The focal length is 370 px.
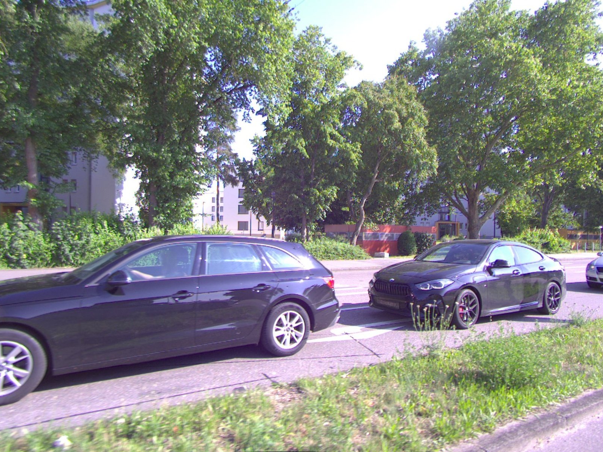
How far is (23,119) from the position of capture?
13509 millimetres

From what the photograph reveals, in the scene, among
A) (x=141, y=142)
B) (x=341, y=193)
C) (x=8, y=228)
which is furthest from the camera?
(x=341, y=193)

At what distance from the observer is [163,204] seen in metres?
17.3

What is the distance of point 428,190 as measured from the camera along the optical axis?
33.4 metres

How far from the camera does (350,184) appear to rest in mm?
24264

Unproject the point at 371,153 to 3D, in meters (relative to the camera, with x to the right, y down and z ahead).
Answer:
(4.52, -4.58, 24.46)

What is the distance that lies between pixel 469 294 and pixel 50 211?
52.8ft

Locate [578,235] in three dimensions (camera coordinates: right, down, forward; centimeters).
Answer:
(3258, 109, 4497)

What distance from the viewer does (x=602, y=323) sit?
584cm

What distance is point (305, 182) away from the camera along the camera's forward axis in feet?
69.0

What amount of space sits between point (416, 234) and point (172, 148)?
61.7 ft

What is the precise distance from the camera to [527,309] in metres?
7.56

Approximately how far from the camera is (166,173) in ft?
56.7

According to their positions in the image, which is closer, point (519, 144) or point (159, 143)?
point (159, 143)

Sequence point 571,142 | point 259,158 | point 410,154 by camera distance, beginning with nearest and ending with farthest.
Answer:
point 410,154 → point 571,142 → point 259,158

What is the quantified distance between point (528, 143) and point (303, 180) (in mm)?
19103

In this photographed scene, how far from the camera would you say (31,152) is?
14.7 metres

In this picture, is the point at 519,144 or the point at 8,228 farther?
the point at 519,144

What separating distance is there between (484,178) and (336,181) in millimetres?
13115

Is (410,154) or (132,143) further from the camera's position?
(410,154)

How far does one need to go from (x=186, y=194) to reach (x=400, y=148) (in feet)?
40.5

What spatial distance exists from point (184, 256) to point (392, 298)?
3.66 m

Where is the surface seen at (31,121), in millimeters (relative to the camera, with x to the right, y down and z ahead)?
(-10340, -3830, 13865)
